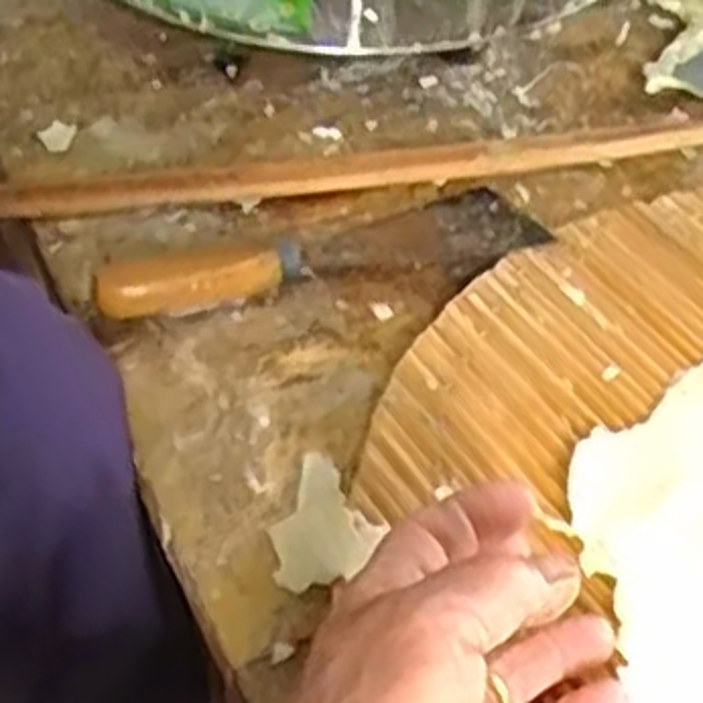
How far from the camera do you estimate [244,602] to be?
444 mm

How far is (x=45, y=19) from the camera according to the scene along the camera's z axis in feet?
2.271

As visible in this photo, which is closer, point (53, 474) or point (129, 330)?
point (53, 474)

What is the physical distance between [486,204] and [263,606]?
0.242 metres

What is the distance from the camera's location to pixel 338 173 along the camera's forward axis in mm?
609

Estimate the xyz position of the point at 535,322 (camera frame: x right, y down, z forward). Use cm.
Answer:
(7.7, -1.3, 52.5)

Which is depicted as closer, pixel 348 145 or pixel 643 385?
pixel 643 385

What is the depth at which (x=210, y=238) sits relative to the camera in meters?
0.576

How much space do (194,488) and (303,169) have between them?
19.6 cm

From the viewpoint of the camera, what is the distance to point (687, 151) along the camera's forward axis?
2.063 feet

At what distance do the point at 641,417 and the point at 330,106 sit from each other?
0.830 ft

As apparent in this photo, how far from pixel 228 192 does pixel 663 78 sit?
24.4cm

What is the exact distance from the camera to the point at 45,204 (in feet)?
1.891

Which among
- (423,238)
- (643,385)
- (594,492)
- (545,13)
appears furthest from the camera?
(545,13)

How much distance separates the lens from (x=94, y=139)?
61.6 centimetres

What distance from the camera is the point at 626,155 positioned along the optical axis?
0.625m

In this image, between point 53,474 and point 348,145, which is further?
point 348,145

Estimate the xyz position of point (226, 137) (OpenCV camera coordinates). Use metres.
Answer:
(-0.063, -0.109, 0.627)

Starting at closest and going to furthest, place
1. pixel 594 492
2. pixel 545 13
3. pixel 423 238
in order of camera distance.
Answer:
pixel 594 492, pixel 423 238, pixel 545 13

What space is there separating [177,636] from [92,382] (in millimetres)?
129

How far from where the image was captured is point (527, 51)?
696 mm

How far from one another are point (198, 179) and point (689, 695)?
326 mm

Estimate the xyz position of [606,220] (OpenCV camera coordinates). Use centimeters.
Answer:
(11.7, -6.0, 57.5)
